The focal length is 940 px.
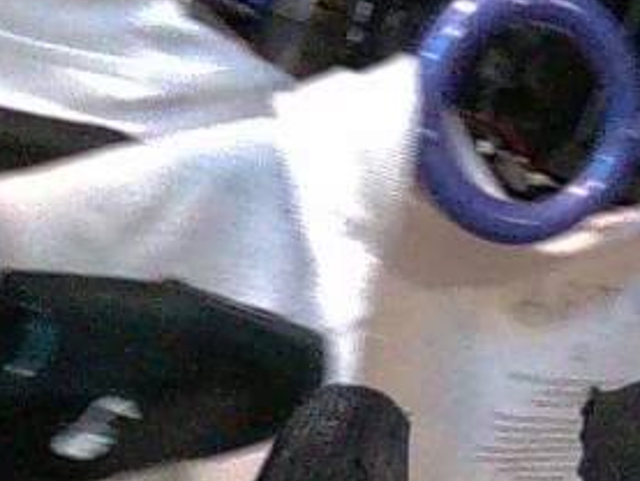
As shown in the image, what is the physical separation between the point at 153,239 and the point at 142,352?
1.82 inches

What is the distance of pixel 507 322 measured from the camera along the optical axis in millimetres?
239

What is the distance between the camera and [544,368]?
241 millimetres

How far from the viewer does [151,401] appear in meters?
0.13

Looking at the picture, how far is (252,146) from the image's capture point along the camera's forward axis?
0.19m

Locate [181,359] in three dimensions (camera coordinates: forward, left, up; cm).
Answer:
(13.5, 2.0, -1.7)

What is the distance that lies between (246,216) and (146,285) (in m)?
0.05

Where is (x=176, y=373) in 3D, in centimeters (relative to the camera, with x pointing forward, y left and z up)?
(13.5, 2.0, -1.9)

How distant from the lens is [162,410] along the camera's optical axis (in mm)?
135

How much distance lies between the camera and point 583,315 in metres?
0.24

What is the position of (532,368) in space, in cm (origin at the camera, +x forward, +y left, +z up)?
(24.0, -5.7, -3.4)

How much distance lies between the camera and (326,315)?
0.574 ft

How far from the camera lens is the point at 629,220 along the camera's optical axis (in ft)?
0.80

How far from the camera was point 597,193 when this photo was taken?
21.3 cm
